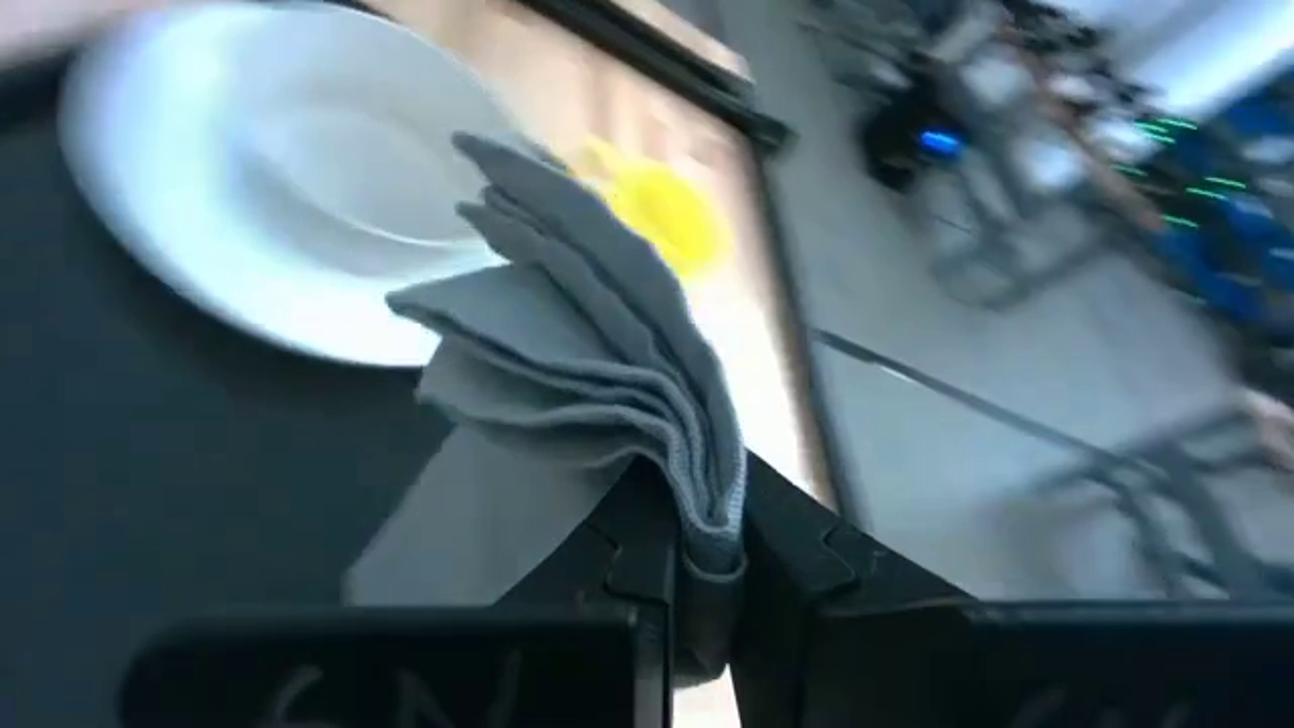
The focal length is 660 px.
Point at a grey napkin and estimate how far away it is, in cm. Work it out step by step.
Position in the image: (573, 371)
Edges: (536, 458), (656, 257)
Span in the image = √((656 - 536)² + (458 - 257)²) = 234 px
Actual span ≈ 3.9 cm
Depth = focal length · actual span / span in the image = 660 · 3.9 / 234 = 11.0 cm
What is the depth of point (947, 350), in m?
3.00
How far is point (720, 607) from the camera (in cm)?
8.2
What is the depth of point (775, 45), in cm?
373.6
